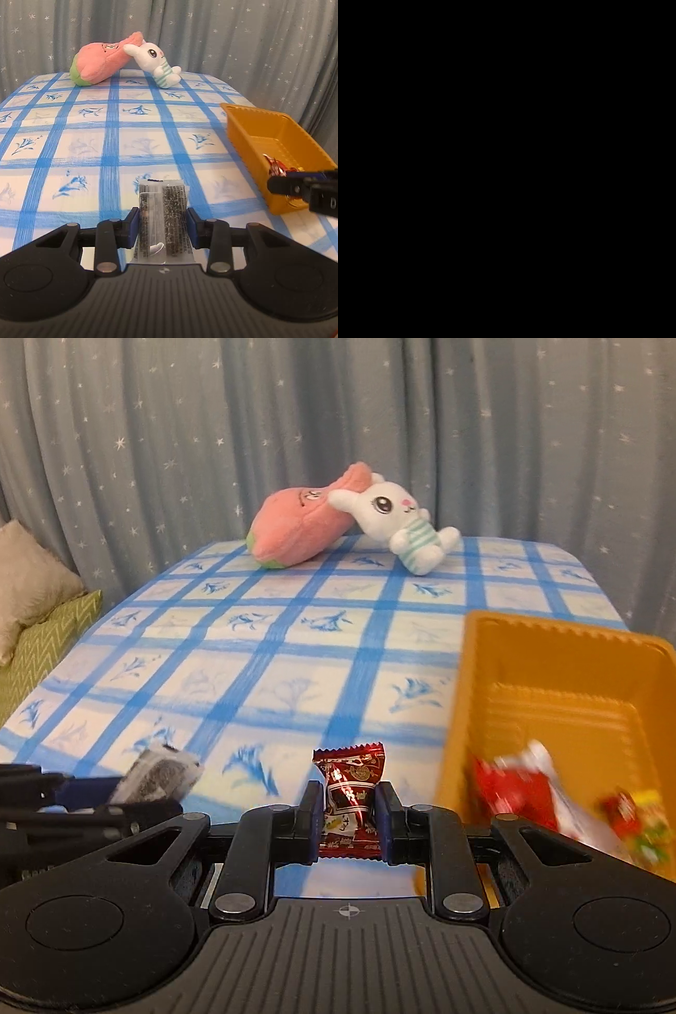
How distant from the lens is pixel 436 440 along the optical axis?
647 millimetres

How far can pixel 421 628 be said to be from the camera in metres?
0.43

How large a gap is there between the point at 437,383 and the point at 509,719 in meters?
0.66

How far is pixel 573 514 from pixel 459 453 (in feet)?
0.90

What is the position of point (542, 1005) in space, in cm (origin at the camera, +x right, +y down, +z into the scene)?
(2.5, 4.1, 3.0)

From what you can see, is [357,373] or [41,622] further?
[41,622]

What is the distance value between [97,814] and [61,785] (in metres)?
0.05

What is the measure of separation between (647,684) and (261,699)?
370 mm

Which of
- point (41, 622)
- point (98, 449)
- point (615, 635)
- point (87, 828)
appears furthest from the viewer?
point (41, 622)

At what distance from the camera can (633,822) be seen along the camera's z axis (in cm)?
19.1

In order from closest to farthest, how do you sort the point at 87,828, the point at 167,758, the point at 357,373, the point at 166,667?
1. the point at 87,828
2. the point at 167,758
3. the point at 166,667
4. the point at 357,373

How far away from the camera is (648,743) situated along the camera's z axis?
257 millimetres

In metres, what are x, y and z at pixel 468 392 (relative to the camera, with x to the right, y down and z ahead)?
(0.235, -0.529, 0.552)

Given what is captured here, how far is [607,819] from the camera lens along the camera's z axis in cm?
21.0

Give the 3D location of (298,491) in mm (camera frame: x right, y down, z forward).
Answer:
(-64, -300, 586)

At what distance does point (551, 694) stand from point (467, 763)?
0.576 ft

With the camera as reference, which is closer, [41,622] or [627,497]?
[627,497]

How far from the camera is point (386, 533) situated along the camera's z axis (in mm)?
518

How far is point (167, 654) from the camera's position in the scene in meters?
0.46

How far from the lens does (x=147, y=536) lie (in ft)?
2.99

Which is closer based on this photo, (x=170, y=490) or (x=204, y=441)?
(x=204, y=441)

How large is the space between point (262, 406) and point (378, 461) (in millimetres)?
281

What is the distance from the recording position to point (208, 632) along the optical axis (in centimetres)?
48.2
